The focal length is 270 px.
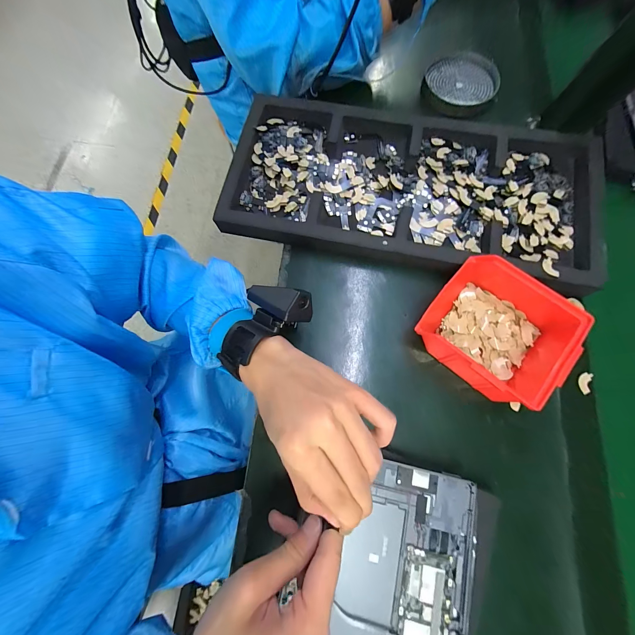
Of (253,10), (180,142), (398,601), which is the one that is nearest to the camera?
(398,601)

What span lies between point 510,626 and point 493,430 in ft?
0.565

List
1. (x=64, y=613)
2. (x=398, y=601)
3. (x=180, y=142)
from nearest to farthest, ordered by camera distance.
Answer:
(x=64, y=613) → (x=398, y=601) → (x=180, y=142)

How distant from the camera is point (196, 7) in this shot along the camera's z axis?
1.436ft

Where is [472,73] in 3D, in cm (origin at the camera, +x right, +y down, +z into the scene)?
(24.7, -38.9, 43.2)

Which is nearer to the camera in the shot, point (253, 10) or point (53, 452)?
point (53, 452)

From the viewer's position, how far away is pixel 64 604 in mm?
196

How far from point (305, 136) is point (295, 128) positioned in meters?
0.018

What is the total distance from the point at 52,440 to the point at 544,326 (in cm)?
49.3

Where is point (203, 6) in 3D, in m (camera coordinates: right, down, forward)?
(-0.178, -0.484, 0.423)

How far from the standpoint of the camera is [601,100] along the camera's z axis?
1.070ft

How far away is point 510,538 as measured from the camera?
27.1 cm

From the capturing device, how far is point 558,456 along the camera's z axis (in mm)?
296

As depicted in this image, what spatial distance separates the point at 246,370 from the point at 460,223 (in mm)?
329

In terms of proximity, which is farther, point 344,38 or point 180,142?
point 180,142

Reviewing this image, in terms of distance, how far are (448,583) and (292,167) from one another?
503 millimetres

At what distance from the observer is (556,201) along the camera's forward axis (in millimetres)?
361

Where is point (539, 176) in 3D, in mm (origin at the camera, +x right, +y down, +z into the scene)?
(301, -191, 367)

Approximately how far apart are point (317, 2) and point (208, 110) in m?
1.289

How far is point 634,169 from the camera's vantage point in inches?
14.95

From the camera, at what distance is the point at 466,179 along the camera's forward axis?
369mm

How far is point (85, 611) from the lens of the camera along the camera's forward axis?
203 mm

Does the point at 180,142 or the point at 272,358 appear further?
the point at 180,142
